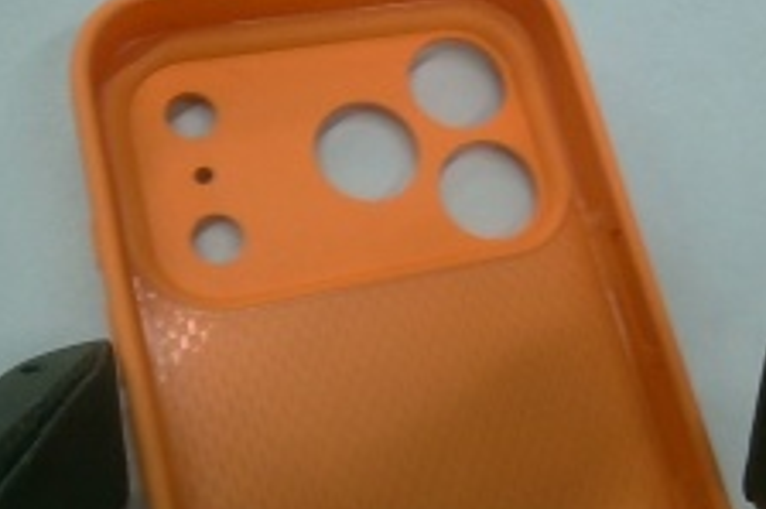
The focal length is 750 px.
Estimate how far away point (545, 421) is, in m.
0.112
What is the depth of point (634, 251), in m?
0.115
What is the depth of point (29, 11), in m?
0.118
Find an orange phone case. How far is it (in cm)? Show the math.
Pixel: (439, 415)
Edges: (135, 437), (666, 318)
Size in the image = √((666 − 135)² + (437 − 318)²) = 544 px
True size ≈ 7.9 cm
Distance = focal length × true size / size in the image = 750 × 7.9 / 544 = 10.9 cm
